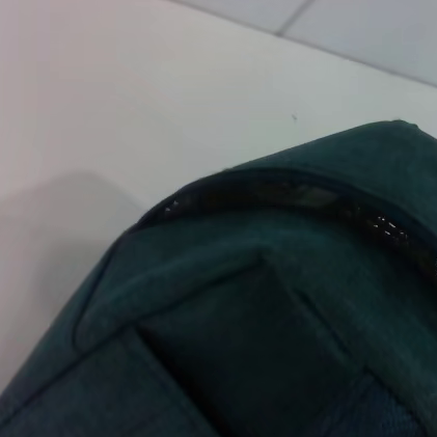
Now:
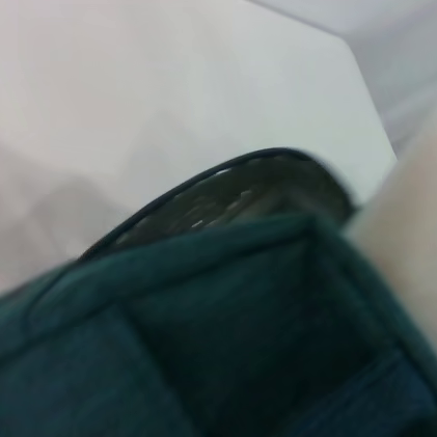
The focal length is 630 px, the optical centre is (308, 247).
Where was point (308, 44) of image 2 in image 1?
out of view
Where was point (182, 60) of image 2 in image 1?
out of view
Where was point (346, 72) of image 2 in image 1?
out of view
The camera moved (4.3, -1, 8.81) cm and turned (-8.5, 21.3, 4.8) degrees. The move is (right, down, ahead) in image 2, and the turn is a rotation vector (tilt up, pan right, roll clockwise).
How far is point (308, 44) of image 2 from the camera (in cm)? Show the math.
Same point in image 1: out of view, so can't triangulate
Depth: about 75.1 cm
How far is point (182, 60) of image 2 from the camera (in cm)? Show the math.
Same point in image 1: out of view, so can't triangulate
Depth: about 50.9 cm
